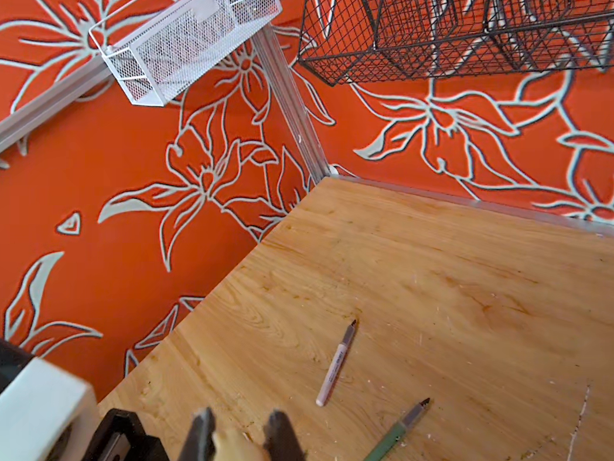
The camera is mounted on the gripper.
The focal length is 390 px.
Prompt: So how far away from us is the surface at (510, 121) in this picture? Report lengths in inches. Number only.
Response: 22.5

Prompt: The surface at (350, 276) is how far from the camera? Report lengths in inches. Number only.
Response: 25.7

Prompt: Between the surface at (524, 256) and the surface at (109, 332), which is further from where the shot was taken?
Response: surface at (109, 332)

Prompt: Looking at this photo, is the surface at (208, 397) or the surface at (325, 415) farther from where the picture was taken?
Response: surface at (208, 397)

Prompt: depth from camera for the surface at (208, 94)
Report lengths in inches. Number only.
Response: 28.3

